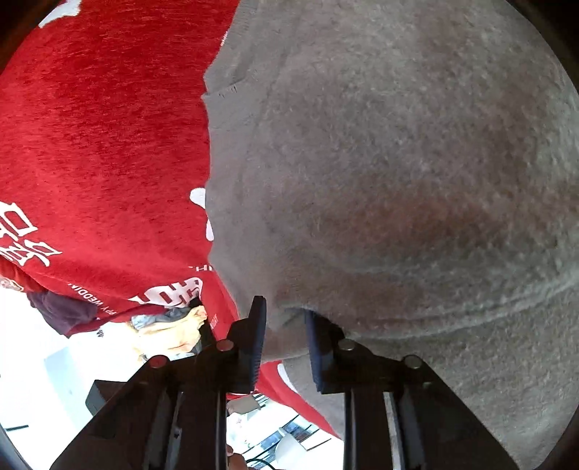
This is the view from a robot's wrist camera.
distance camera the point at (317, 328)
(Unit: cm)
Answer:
9.6 centimeters.
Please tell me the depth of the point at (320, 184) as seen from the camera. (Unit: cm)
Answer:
9.6 centimeters.
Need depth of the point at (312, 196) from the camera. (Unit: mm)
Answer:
101 millimeters.
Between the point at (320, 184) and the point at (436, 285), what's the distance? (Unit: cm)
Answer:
6.4 centimeters.
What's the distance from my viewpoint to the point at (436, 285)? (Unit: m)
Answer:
0.065 meters.
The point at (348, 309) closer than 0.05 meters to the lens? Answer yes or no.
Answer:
No.
